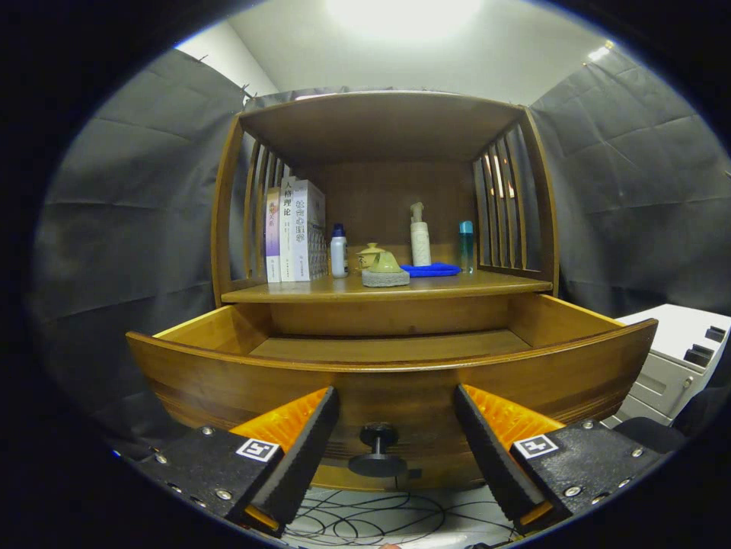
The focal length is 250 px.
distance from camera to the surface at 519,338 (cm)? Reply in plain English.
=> The depth is 37.4 cm.
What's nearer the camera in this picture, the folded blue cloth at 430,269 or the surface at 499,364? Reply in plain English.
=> The nearer one is the surface at 499,364.
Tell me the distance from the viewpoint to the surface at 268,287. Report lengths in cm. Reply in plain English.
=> I'd estimate 44.3 cm.
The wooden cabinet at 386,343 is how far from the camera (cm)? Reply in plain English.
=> Depth: 42.4 cm.
